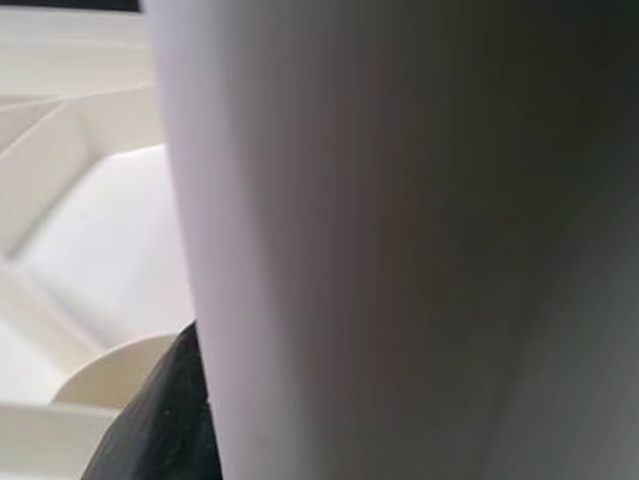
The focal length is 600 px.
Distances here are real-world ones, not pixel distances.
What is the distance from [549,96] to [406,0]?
1.2 centimetres

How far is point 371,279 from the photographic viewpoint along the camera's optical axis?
0.157 feet

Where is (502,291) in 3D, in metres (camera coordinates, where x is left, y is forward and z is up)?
(-0.015, 0.047, -0.004)

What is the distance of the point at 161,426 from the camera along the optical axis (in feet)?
0.197

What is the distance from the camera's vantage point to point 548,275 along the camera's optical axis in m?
0.047

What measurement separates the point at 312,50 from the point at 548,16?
0.016 metres

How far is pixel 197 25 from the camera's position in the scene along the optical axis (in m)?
0.046

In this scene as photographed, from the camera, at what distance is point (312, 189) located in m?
0.045

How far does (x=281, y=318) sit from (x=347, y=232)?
1.1 cm

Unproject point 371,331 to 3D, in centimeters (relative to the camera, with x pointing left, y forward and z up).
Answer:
(-0.4, 5.0, -0.8)

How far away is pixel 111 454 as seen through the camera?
61mm

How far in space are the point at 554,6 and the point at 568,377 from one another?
0.031 m

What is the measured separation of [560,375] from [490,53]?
2.9 cm

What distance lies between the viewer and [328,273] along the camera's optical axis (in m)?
0.048

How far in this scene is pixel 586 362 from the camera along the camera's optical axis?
0.168ft

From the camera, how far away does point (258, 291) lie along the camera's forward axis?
0.172 feet

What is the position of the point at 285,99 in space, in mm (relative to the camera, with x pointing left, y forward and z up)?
(2, 43, 10)

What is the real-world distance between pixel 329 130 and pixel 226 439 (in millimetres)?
32
